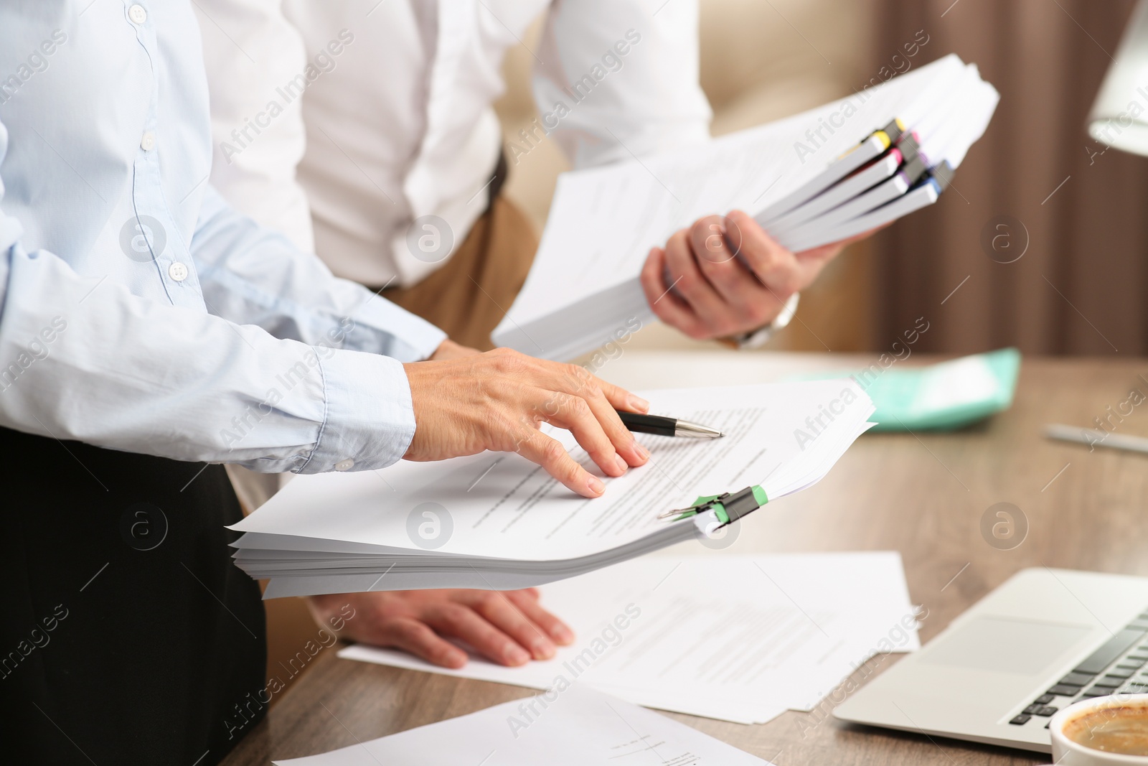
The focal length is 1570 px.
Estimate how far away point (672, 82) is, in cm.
112.6
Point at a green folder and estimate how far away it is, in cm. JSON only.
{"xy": [938, 390], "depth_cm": 114.6}
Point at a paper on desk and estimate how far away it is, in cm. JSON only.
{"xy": [715, 629], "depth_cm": 81.5}
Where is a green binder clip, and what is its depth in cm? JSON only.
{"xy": [722, 505], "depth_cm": 63.8}
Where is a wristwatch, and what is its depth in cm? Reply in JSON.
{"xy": [768, 329], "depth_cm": 100.4}
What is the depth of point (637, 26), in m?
1.112
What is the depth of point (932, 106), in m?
0.845
